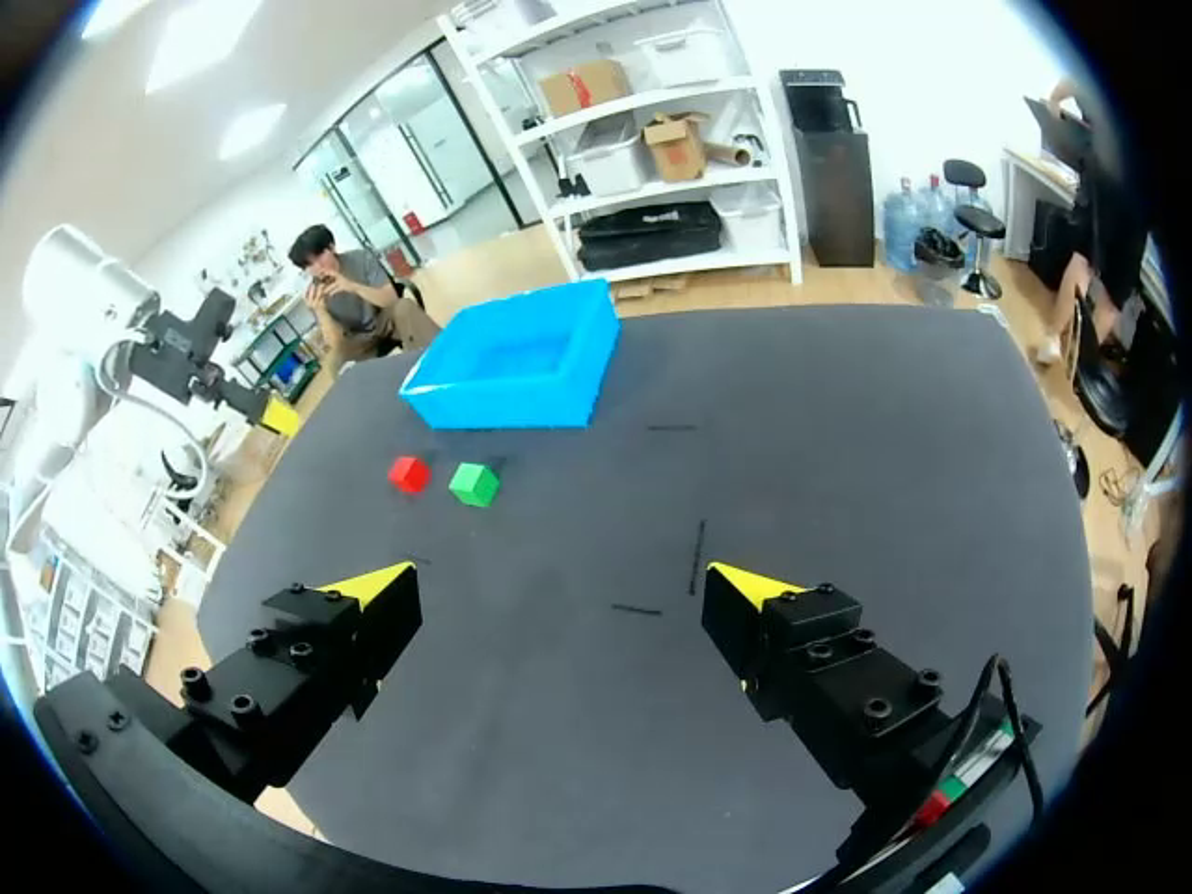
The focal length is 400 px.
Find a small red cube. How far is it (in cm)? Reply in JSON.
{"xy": [412, 474], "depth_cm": 41.1}
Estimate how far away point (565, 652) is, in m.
0.25
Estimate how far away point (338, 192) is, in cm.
325.8
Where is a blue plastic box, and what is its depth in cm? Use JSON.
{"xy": [518, 362], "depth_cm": 50.6}
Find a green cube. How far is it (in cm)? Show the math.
Pixel: (474, 483)
Edges: (454, 473), (495, 496)
Apparent size = sqrt((495 - 454)^2 + (496 - 473)^2) = 47 px
Real size ≈ 4.5 cm
Distance = focal length * real size / apparent size = 400 * 4.5 / 47 = 38.3 cm
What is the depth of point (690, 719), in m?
0.19
